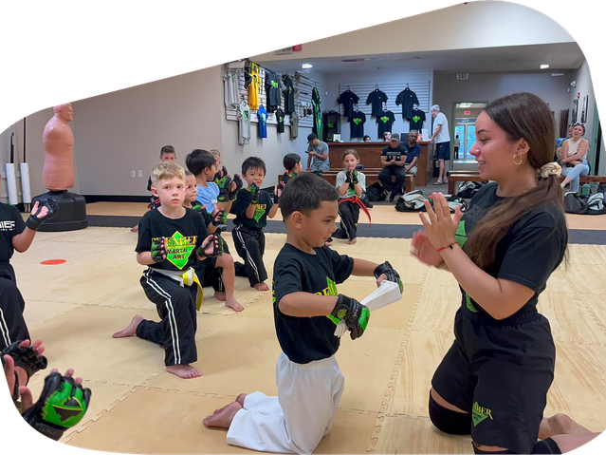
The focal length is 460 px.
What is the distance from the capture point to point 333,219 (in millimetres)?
1669

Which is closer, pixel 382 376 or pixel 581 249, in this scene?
pixel 382 376

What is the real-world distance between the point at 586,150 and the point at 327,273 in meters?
5.92

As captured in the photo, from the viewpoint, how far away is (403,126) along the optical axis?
13.0 m

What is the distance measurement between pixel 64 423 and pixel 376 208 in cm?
797

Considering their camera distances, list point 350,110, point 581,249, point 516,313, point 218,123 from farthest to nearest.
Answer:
1. point 350,110
2. point 581,249
3. point 218,123
4. point 516,313

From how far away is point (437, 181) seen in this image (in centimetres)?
1109

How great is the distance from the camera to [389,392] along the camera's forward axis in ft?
7.29

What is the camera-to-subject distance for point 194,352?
257cm

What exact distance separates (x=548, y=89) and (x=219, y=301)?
6.75 metres

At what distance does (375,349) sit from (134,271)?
274 centimetres

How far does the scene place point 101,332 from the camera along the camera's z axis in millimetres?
3074

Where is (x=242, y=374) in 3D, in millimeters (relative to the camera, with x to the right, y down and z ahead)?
(-324, 785, 2475)

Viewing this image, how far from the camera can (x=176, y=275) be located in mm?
2751

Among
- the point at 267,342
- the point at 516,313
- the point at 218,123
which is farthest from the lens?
the point at 218,123

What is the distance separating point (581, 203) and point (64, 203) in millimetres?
7390

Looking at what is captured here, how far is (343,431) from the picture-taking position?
185 cm

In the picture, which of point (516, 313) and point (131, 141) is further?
point (131, 141)

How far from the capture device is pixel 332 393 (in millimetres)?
1764

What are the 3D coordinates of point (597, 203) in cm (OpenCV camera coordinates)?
(467, -38, 733)

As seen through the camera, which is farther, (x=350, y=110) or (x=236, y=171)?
(x=350, y=110)

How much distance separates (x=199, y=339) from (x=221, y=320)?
338mm

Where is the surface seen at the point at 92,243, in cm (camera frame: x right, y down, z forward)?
(-258, 20, 568)
